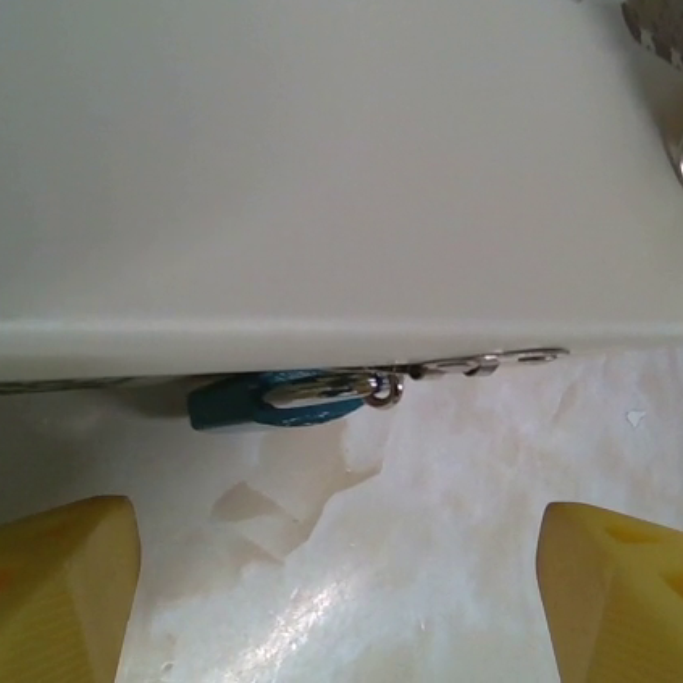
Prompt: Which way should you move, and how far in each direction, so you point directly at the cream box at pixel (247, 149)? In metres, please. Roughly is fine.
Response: left by 0.01m / up by 0.06m

